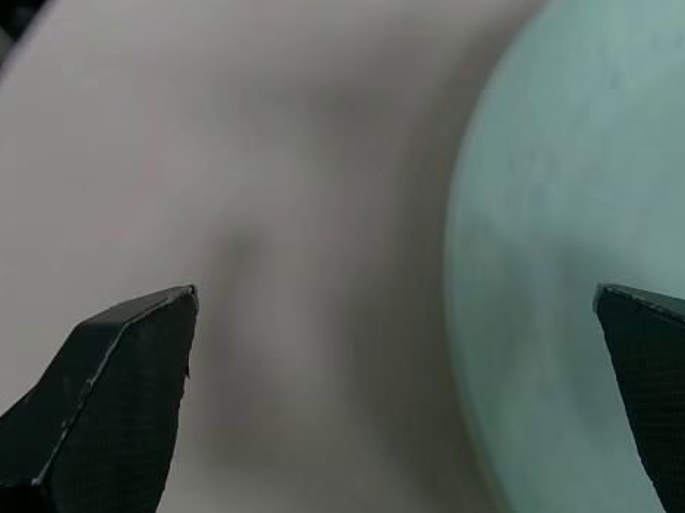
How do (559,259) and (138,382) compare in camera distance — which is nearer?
(138,382)

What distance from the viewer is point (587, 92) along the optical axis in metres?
0.131

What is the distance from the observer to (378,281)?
4.83 inches

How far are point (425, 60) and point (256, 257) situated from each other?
0.211 ft

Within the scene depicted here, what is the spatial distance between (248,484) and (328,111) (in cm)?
8.7

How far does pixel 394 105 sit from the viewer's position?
0.458ft

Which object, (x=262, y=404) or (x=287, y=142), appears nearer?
(x=262, y=404)

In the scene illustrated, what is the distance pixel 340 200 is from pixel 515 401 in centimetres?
5.8

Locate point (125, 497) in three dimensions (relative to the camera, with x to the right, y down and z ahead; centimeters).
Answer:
(-2.7, 3.0, 7.1)

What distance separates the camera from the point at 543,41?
0.132 meters

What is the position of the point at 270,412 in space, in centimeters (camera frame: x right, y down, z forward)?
(-1.4, 3.1, 11.5)

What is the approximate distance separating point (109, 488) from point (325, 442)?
51 millimetres

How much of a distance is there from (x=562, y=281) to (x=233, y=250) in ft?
0.234

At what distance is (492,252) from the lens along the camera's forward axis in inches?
4.67

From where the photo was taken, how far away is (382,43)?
148 mm

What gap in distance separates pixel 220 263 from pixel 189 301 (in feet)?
0.114

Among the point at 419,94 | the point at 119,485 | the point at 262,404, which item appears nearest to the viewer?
the point at 119,485

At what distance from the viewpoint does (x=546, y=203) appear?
12.3 cm

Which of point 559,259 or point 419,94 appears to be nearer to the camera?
point 559,259

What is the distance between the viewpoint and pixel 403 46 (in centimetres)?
14.7

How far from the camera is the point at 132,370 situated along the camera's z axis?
0.075 metres

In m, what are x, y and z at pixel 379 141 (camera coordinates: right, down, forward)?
(0.009, -0.027, 0.137)

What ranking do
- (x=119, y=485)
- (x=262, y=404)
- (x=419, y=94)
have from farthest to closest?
(x=419, y=94), (x=262, y=404), (x=119, y=485)
